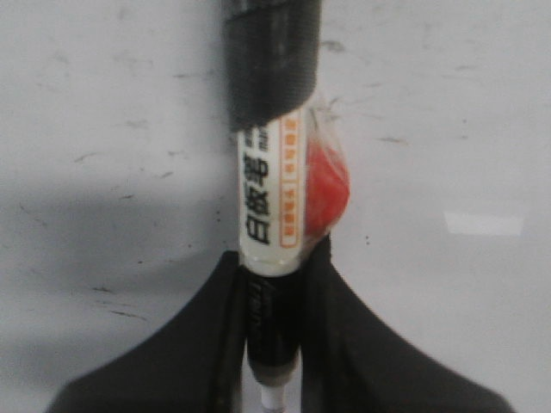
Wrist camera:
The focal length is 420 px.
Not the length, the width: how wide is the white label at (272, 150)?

About 1.6 cm, judging by the image.

